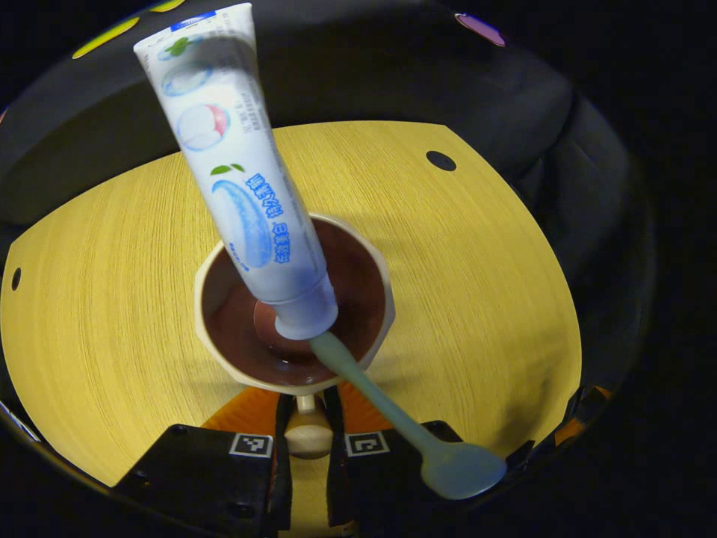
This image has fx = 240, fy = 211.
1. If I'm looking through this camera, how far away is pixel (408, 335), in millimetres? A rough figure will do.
250
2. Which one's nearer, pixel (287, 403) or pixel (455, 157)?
pixel (287, 403)
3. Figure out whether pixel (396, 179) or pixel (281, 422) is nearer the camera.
pixel (281, 422)
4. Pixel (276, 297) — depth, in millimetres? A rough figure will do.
82
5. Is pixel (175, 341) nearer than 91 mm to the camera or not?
nope
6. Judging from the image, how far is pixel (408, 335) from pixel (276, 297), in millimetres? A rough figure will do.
201
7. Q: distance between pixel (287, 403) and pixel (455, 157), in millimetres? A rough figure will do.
505
